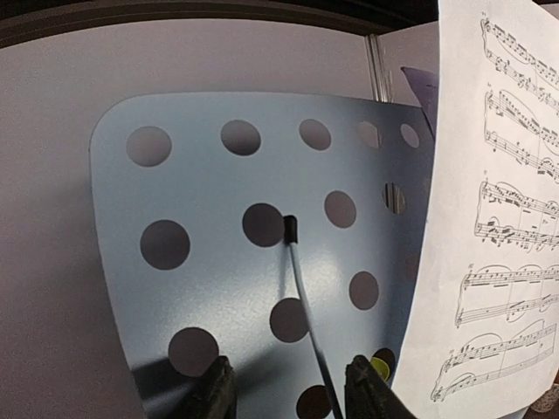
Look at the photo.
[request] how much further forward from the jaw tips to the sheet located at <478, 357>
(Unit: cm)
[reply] about 2.4 cm
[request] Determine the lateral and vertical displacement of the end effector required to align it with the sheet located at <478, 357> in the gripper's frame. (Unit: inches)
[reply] 4.2 in to the right, 1.5 in down
